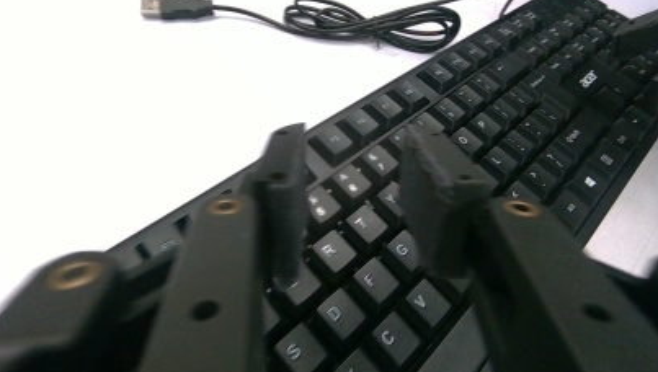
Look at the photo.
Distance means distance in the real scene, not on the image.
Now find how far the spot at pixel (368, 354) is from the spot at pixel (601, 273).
roughly 8.1 cm
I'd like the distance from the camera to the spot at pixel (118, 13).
roughly 23.0 cm
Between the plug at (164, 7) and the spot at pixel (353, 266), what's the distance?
roughly 21.0 cm
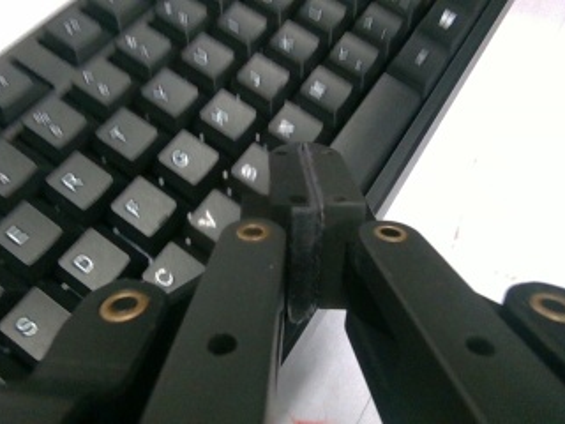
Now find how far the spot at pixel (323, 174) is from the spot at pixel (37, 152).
roughly 8.4 cm
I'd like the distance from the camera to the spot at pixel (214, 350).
roughly 5.3 cm
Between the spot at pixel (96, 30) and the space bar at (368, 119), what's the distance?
roughly 9.3 cm
